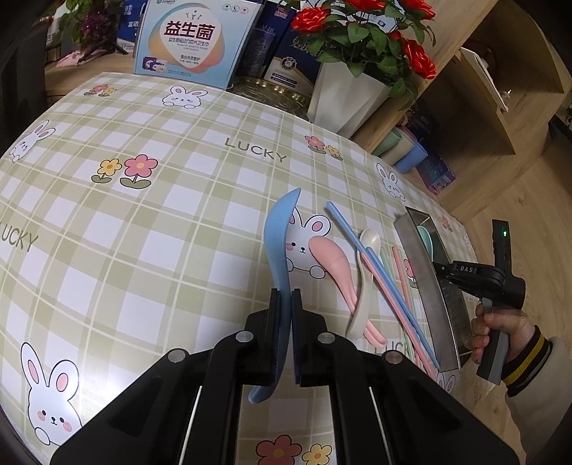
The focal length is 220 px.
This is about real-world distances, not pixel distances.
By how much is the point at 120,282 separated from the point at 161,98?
32.0 centimetres

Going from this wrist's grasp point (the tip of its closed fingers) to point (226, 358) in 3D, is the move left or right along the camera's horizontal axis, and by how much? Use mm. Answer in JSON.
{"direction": "left", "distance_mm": 20}

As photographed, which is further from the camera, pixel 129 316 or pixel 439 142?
pixel 439 142

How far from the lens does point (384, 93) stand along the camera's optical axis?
1.117 feet

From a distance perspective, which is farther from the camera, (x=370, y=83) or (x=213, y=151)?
(x=370, y=83)

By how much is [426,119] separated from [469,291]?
651 millimetres

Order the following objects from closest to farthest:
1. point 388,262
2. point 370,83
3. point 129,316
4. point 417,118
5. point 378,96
point 129,316
point 388,262
point 370,83
point 378,96
point 417,118

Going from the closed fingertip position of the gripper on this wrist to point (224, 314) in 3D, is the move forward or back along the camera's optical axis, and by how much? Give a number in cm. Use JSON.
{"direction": "forward", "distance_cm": 3.9}

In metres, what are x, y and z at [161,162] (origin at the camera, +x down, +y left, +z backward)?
(-0.089, 0.143, -0.218)

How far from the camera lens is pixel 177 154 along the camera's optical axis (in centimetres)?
23.4

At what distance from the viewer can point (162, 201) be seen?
0.195m

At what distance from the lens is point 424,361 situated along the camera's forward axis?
0.220 metres

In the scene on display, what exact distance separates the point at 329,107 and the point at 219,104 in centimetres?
23.2

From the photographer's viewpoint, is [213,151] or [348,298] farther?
[213,151]

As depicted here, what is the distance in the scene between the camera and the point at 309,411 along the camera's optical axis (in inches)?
5.88

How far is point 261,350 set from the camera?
7.5 cm

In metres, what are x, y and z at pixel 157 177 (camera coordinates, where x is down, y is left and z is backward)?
(-0.066, 0.139, -0.206)

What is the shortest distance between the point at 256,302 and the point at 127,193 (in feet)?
0.559

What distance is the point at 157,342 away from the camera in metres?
0.134

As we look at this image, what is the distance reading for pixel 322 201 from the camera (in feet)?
0.975

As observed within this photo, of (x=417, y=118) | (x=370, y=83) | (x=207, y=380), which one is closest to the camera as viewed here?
(x=207, y=380)

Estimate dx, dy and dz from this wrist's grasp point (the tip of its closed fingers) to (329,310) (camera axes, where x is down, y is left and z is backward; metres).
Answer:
(0.040, -0.047, -0.083)

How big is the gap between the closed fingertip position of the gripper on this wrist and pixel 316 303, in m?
0.093

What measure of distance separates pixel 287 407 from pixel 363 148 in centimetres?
51.0

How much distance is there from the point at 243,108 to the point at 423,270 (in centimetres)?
41.4

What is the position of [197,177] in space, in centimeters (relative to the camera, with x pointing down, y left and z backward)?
(-6.8, 9.8, -22.9)

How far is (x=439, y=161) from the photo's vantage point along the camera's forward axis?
0.604 m
